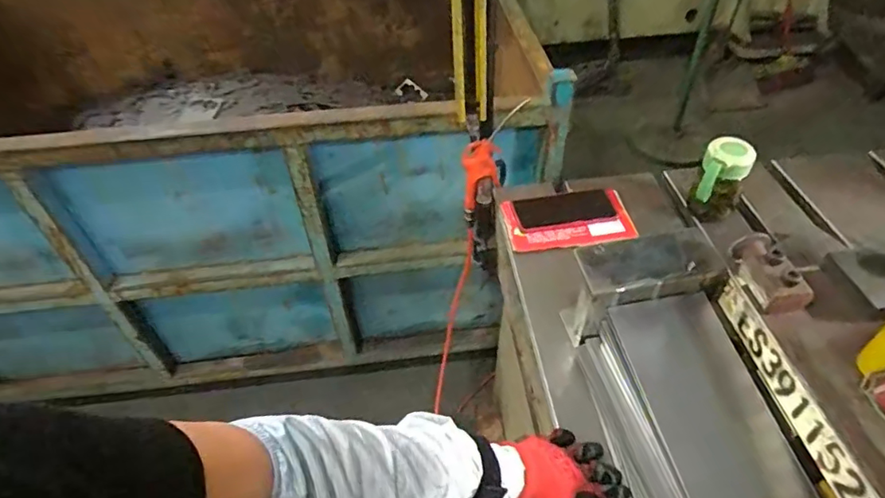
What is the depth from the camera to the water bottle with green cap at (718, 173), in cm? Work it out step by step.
Edge pixels: (737, 136), (699, 220)
True size parallel to the image plane ≈ 14.2 cm
Size in pixels = √((737 - 699)² + (220 - 136)²) = 92 px
Focal length ≈ 530 px
Distance from the camera = focal length · true size / size in pixels = 530 · 14.2 / 92 = 81.8 cm
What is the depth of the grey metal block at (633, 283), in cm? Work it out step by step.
Edge pixels: (560, 314), (712, 246)
True size parallel to the image plane ≈ 21.1 cm
Size in pixels = √((712 - 560)² + (314 - 246)²) = 167 px
Distance from the camera = focal length · true size / size in pixels = 530 · 21.1 / 167 = 67.0 cm
